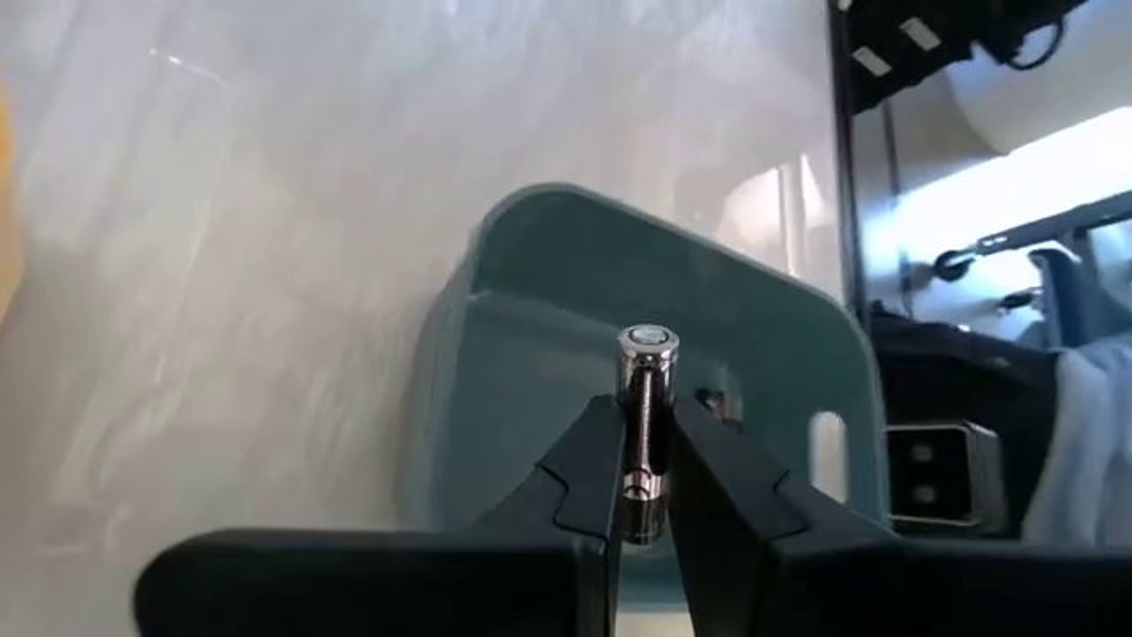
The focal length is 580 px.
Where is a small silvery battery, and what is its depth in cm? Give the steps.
Position in the image: (644, 411)
Edge pixels: (648, 324), (648, 544)
Apparent size = 544 - 324 = 220 px
Physical size ≈ 3.6 cm
Distance = focal length × physical size / apparent size = 580 × 3.6 / 220 = 9.5 cm
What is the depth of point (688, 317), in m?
0.209
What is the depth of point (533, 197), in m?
0.135
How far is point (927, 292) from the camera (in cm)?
201.0
